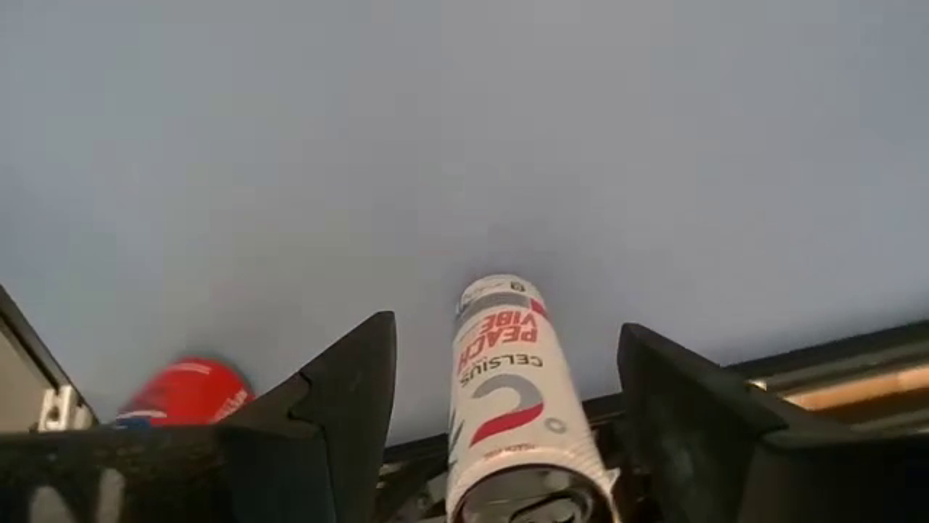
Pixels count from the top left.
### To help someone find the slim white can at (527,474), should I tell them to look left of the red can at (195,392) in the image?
no

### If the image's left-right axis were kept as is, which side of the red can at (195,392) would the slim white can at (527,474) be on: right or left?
right

